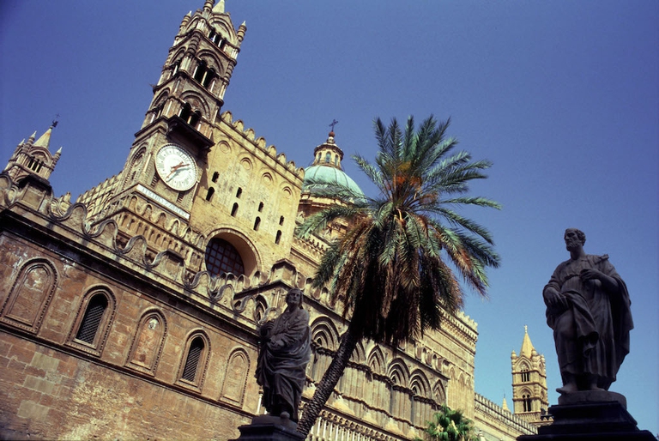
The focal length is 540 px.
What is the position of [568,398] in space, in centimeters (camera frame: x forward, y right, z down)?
(619, 276, 206)

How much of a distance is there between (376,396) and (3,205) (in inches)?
675

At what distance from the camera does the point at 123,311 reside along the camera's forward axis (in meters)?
16.0

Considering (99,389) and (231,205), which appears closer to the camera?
(99,389)

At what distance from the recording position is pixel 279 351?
888cm

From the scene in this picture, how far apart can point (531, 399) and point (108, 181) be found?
66.9 m

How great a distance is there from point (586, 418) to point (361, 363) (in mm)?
18953

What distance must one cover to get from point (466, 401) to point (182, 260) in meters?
35.1

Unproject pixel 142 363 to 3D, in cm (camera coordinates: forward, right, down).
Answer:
(1593, -555, 425)

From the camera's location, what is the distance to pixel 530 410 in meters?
77.1

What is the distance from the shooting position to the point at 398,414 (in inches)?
1006

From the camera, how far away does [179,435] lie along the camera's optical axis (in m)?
15.8

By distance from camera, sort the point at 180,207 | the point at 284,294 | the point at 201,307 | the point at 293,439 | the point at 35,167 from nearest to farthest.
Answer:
the point at 293,439 < the point at 201,307 < the point at 284,294 < the point at 180,207 < the point at 35,167

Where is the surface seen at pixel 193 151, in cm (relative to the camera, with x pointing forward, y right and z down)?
(2845, -723, -367)

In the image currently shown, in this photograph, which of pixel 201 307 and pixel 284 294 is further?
pixel 284 294

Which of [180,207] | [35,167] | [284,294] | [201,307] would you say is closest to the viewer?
[201,307]

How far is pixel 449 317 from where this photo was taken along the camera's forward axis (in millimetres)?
45656

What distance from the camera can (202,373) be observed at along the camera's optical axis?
17.3m

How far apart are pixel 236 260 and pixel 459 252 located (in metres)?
17.1

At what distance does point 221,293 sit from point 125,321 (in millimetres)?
3592

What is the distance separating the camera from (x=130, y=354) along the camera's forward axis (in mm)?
15695

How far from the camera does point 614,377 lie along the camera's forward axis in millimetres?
6406

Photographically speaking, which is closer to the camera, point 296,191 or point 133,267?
point 133,267
